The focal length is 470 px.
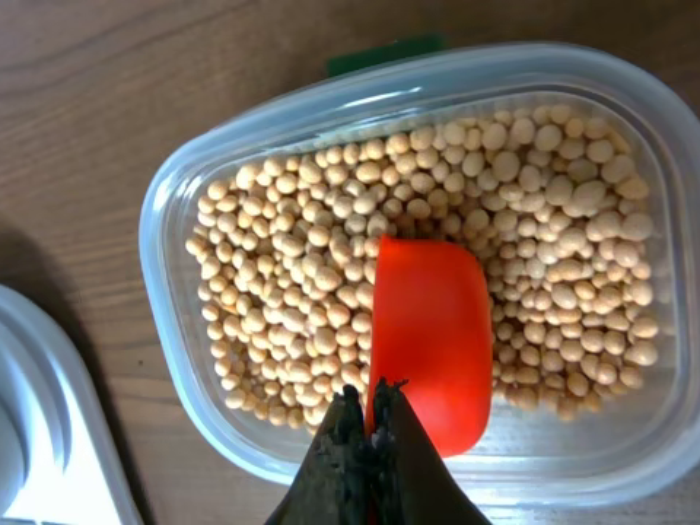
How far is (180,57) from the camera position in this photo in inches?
8.53

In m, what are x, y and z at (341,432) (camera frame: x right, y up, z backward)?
(-0.001, -0.027, -0.076)

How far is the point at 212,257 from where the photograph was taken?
16.2 centimetres

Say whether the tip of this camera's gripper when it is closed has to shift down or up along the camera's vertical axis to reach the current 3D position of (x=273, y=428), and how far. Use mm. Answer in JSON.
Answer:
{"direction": "down", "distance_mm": 24}

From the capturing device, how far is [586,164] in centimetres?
12.2

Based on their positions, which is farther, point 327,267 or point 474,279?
point 327,267

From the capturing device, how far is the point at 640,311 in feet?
0.413

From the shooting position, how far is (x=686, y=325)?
0.111 meters

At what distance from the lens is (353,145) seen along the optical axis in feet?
0.471

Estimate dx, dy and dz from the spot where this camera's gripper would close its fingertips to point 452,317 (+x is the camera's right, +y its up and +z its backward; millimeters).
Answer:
(24, 21, -19)

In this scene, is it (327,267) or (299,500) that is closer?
(299,500)

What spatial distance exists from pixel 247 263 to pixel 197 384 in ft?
0.149

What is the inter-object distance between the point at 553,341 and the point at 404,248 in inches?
2.24

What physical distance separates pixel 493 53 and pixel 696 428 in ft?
0.322

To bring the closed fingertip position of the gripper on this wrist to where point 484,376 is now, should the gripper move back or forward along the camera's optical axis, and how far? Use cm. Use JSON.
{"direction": "forward", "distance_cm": 1.9}

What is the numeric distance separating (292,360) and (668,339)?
0.369ft

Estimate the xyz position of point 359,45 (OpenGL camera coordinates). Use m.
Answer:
(0.004, 0.086, -0.186)

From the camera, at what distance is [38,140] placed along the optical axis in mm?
261

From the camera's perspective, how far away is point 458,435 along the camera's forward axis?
0.112 m

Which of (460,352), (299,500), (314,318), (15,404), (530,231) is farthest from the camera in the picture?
(15,404)

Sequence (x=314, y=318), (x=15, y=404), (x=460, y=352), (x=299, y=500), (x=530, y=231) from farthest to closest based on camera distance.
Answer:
(x=15, y=404) → (x=314, y=318) → (x=530, y=231) → (x=460, y=352) → (x=299, y=500)

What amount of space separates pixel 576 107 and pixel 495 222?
0.038 metres

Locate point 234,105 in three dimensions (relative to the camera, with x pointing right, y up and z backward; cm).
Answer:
(-5.2, 7.0, -21.2)

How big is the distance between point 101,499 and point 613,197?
0.312 m

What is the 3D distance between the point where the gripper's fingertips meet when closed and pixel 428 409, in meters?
0.023

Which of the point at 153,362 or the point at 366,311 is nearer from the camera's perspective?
the point at 366,311

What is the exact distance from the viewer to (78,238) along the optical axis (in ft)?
0.877
